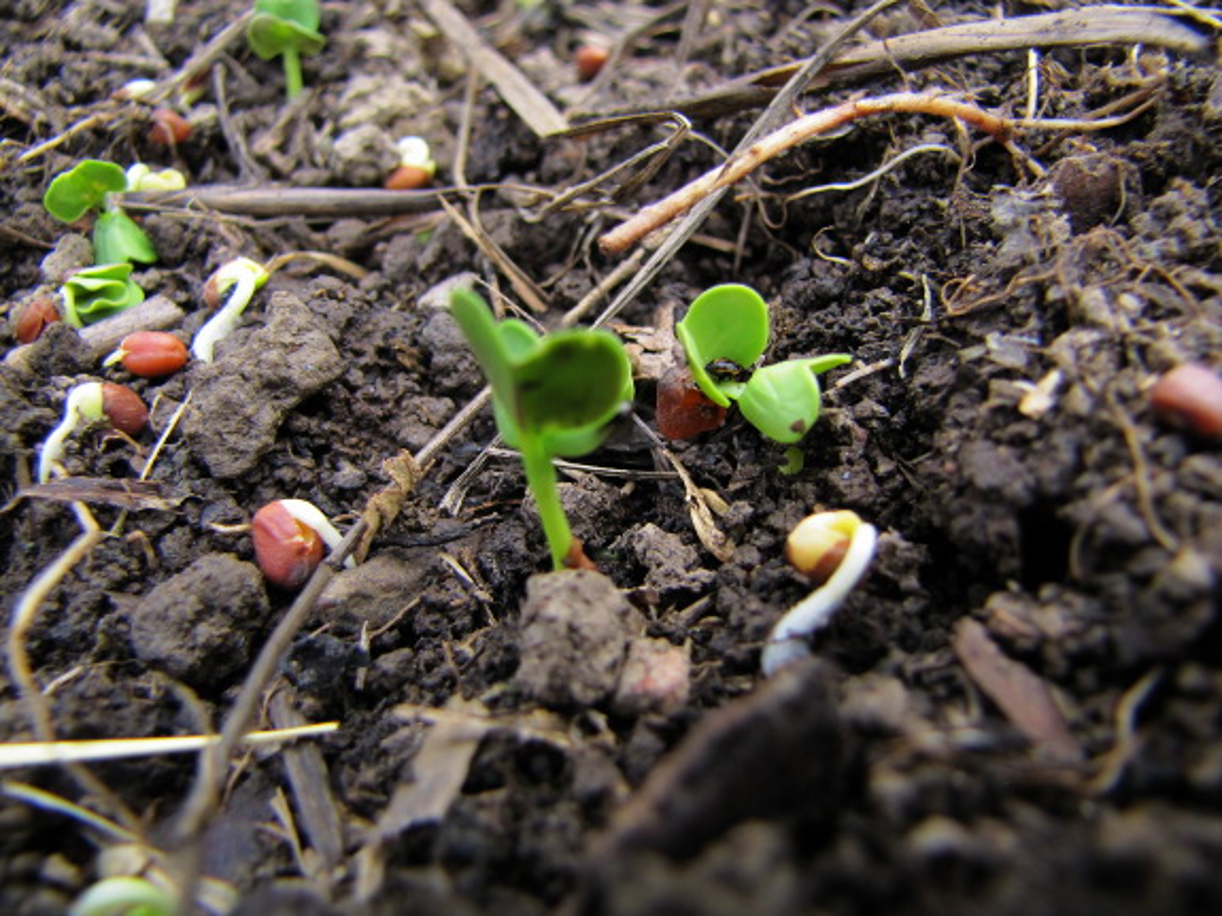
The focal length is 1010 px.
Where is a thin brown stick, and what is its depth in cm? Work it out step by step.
Position in the image: (812, 130)
Edge pixels: (600, 241), (1131, 113)
Size in the image = √((1131 - 600)² + (241 - 113)²) = 546 px
Real size ≈ 2.9 cm
Distance from the camera = focal length × real size / size in the image = 1010 × 2.9 / 546 = 5.4 cm
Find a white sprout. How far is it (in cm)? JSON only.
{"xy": [819, 604], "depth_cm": 4.0}
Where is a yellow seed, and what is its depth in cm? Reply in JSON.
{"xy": [821, 543], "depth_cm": 4.1}
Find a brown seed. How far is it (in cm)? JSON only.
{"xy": [285, 547], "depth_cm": 4.6}
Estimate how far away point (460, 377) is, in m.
0.054
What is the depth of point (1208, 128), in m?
0.047
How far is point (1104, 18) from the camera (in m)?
0.052
